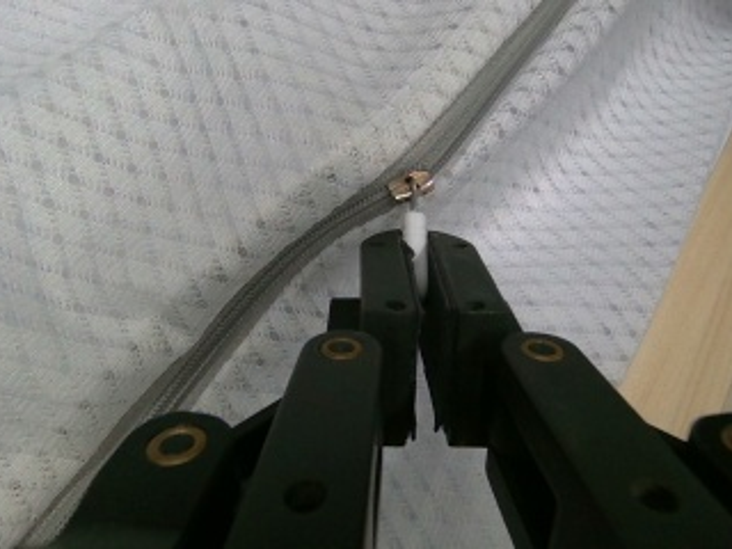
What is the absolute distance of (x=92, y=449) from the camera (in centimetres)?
11.3

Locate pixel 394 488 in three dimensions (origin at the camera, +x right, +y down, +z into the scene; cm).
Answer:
(0.7, 5.3, 12.2)

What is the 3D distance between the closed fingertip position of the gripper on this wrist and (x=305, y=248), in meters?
0.031

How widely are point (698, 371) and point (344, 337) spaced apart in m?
0.140

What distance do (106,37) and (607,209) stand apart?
16.0 centimetres

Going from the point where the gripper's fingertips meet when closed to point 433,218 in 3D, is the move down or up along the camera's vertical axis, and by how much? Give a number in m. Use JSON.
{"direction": "up", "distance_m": 0.021}

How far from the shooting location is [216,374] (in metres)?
0.111

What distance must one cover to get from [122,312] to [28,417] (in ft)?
0.100

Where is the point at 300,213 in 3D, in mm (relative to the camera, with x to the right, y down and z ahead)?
(-16, -15, 127)

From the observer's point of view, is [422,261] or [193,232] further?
[193,232]

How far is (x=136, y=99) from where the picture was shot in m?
0.137

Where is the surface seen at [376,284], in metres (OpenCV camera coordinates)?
(0.002, 0.002, 0.083)

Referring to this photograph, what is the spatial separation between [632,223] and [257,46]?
0.130 m

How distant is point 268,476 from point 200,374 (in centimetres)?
7.0

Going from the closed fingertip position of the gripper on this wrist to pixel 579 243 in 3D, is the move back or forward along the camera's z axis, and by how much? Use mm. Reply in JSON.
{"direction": "forward", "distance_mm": 42}

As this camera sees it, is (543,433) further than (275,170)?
No

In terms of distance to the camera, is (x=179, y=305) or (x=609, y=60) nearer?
(x=179, y=305)

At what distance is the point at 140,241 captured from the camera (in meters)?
0.128

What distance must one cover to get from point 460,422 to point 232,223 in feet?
0.269

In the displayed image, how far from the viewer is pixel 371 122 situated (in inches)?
5.25

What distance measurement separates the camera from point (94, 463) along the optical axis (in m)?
0.112

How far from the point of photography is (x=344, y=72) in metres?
0.151

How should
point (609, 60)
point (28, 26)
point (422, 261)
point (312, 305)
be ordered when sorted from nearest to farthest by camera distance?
point (422, 261) < point (312, 305) < point (28, 26) < point (609, 60)

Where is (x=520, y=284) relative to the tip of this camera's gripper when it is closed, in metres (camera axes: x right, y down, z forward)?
(0.032, -0.003, 0.032)

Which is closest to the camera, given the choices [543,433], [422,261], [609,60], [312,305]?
[543,433]

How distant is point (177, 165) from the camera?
13.5 cm

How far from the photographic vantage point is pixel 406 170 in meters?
0.120
